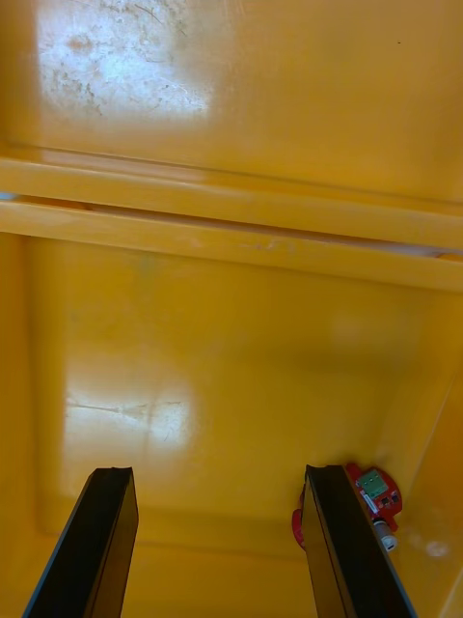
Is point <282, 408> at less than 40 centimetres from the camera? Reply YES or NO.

YES

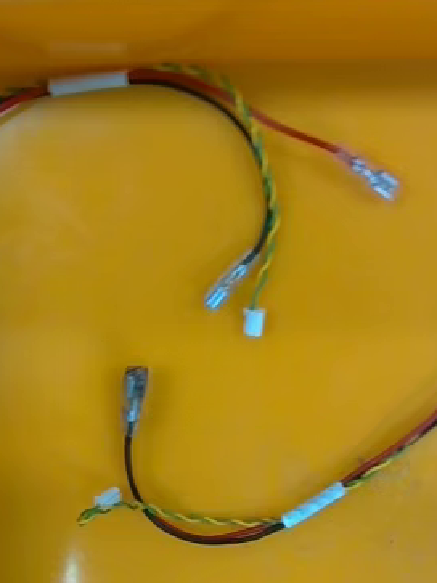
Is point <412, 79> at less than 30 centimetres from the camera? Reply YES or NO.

YES

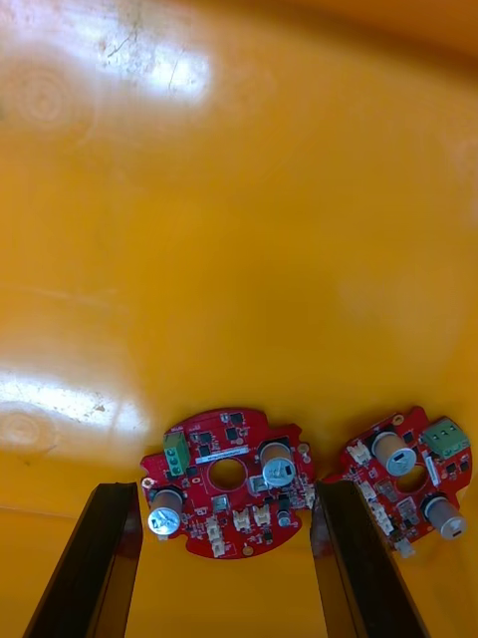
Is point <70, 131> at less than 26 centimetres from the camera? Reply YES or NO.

YES

